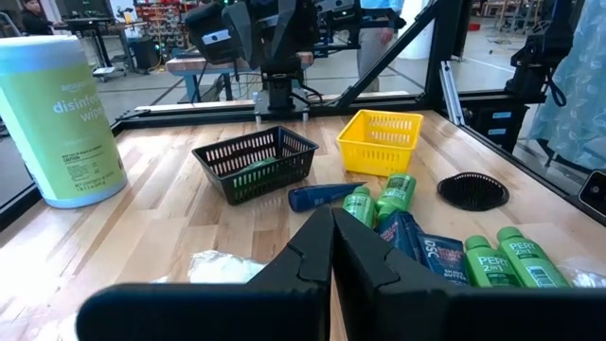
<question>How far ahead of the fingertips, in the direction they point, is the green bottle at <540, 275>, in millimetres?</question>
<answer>Still 118 millimetres.</answer>
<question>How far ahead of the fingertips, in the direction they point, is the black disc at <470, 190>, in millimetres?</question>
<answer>Still 285 millimetres.</answer>
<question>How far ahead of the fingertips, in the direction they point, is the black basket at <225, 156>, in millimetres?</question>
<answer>Still 358 millimetres.</answer>
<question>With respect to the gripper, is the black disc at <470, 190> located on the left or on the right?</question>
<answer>Right, that's it.</answer>
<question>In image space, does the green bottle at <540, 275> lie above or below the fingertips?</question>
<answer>The green bottle at <540, 275> appears below the fingertips in the photo.</answer>
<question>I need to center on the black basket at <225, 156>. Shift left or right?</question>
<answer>Going by the photo, left.</answer>
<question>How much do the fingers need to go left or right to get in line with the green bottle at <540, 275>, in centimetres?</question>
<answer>Roughly 19.0 centimetres right for the green bottle at <540, 275>.</answer>
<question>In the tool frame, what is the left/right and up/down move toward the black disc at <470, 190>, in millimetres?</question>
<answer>The sideways and vertical offset from the gripper's axis to the black disc at <470, 190> is 213 millimetres right and 108 millimetres down.</answer>
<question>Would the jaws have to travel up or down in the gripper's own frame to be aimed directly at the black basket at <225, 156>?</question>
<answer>In the gripper's own frame, pointing straight at the black basket at <225, 156> requires the gripper to move down.</answer>
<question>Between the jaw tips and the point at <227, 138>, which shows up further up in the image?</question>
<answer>The point at <227, 138> is further up in the image.</answer>
